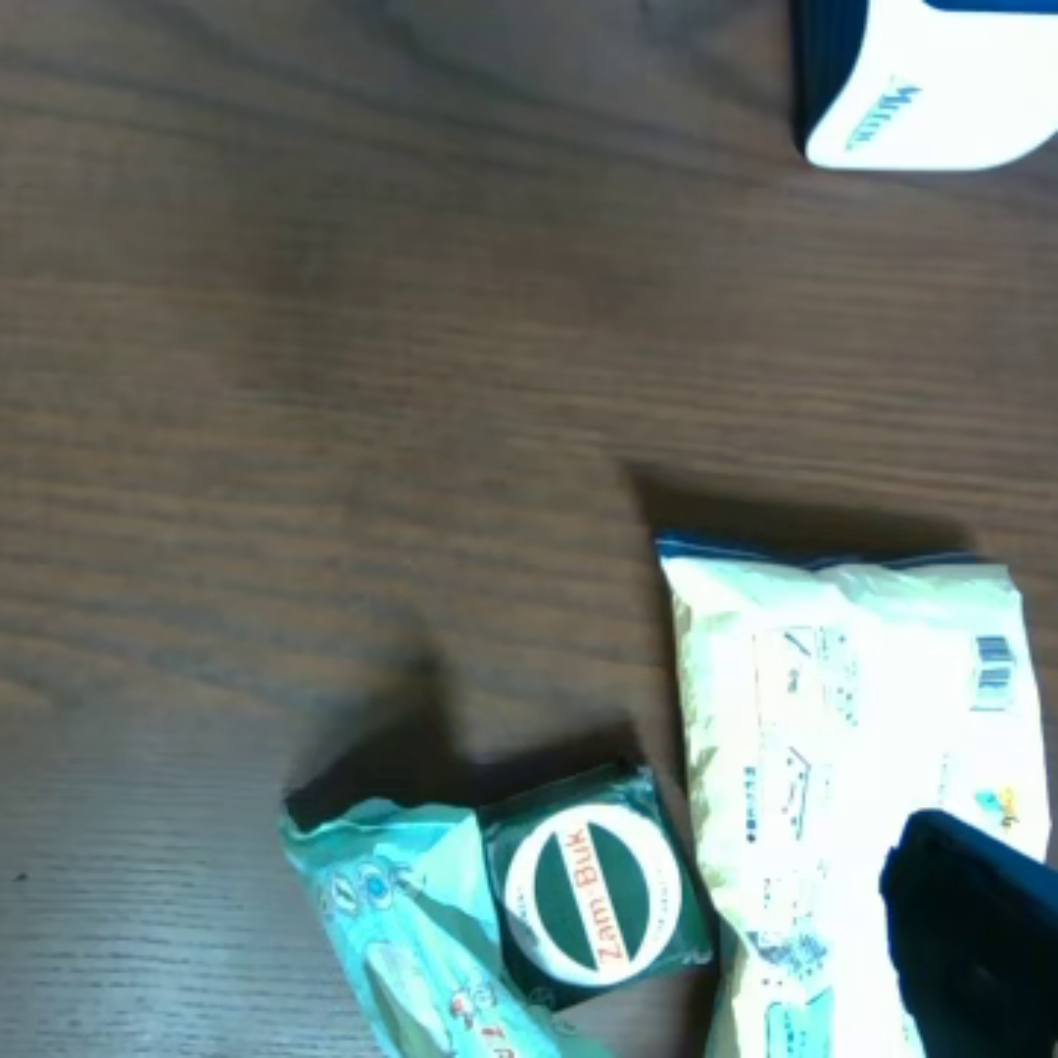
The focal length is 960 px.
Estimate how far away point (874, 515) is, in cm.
33.9
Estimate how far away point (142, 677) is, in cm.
31.0
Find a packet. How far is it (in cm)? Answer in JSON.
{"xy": [859, 689], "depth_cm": 27.5}
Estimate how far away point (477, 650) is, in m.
0.32
